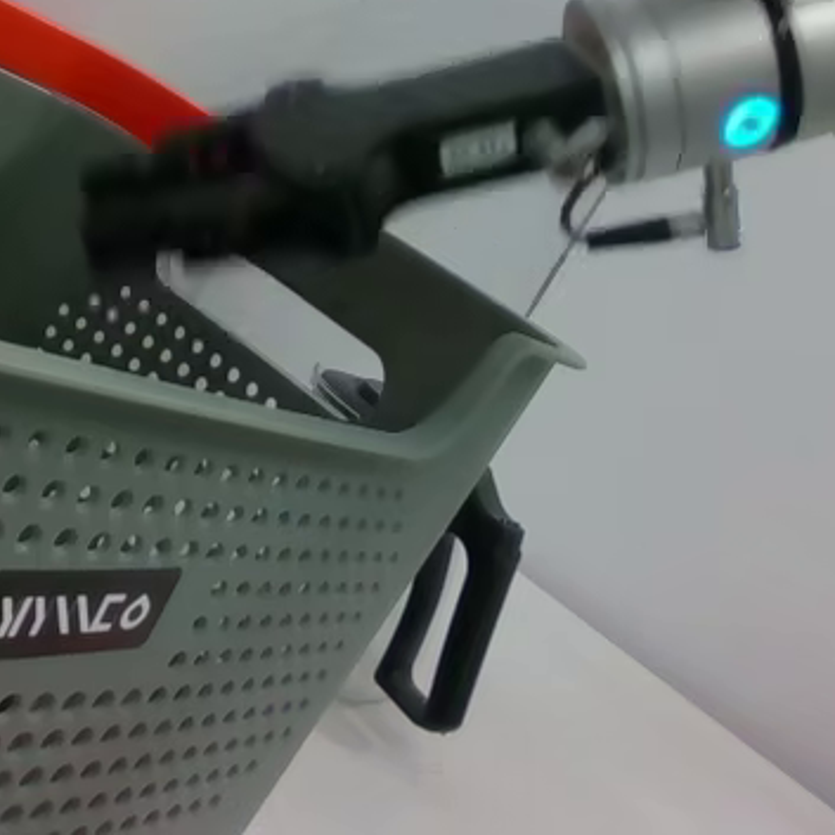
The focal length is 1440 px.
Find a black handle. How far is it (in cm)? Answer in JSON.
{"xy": [483, 526], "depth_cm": 56.9}
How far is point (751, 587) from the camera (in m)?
0.902
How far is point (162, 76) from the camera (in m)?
0.609
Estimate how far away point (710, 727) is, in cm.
87.7
